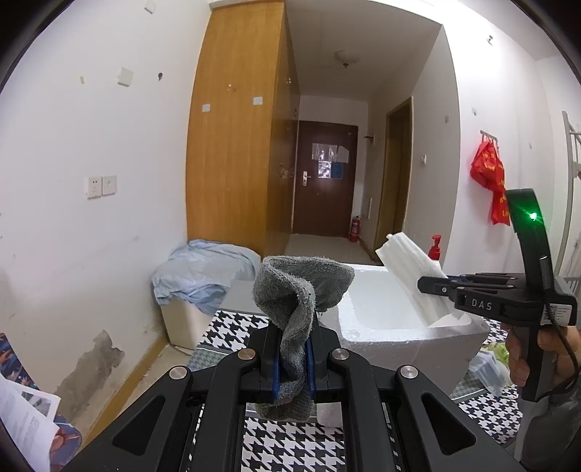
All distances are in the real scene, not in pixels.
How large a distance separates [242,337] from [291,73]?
250.6cm

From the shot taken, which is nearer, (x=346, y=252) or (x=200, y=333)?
(x=200, y=333)

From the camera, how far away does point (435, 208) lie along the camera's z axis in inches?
57.82

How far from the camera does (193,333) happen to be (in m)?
1.140

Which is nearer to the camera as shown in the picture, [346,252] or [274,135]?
[274,135]

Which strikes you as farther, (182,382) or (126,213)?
(126,213)

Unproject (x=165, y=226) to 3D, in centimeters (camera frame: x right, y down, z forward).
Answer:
(-78.6, -16.3, 122.6)

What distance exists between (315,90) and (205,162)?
2852mm

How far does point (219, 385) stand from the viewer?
62 millimetres

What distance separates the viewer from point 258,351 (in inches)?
3.36

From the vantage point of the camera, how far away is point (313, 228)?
403.7cm

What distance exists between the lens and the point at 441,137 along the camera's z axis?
4.183 ft

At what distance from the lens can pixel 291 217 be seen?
3813mm

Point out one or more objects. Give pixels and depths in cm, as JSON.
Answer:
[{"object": "white foam box", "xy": [392, 338], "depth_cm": 16.7}, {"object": "white cloth", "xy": [414, 272], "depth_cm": 22.7}, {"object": "grey sock", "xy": [298, 291], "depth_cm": 8.2}]

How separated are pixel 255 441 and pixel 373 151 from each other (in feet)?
12.019

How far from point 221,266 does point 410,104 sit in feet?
7.578

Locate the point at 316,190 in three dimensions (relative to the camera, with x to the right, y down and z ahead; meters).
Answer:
(0.418, -1.086, 3.820)

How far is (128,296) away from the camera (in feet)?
2.950
